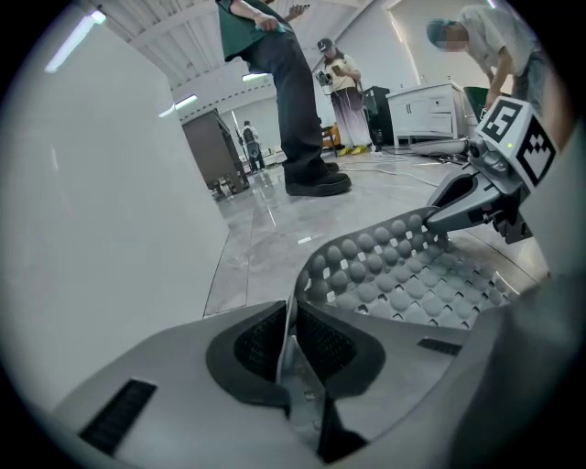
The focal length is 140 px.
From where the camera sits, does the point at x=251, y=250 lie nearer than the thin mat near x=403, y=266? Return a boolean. False
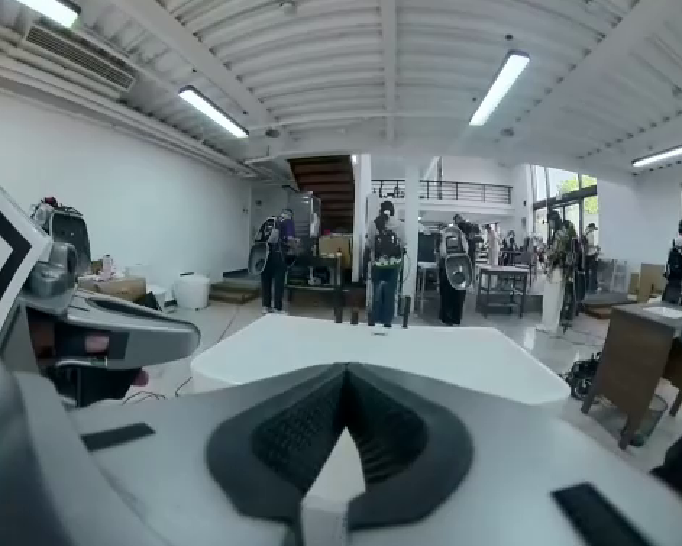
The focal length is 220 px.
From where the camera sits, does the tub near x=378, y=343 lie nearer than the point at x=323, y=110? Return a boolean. True
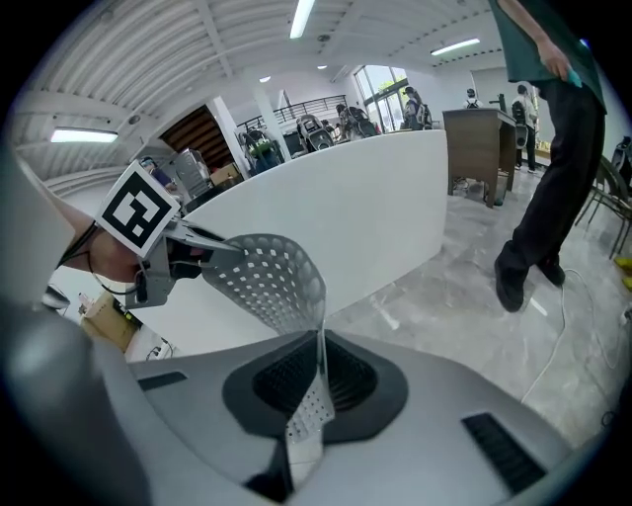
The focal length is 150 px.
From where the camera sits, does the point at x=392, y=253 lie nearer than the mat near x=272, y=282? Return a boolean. False
